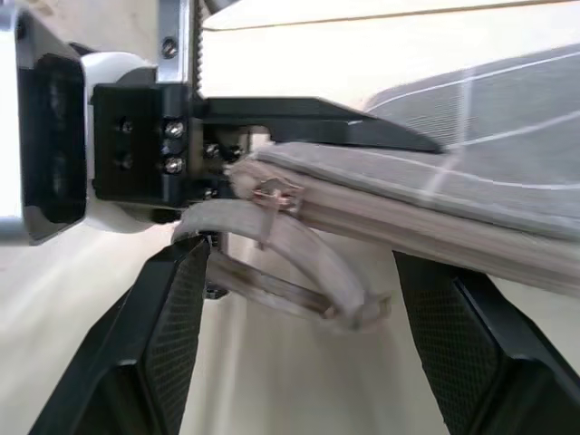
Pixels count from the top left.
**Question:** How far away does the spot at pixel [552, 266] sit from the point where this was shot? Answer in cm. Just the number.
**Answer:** 6

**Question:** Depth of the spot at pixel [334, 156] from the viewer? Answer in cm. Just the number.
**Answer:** 9

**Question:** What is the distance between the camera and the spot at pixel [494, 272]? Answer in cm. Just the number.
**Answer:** 6

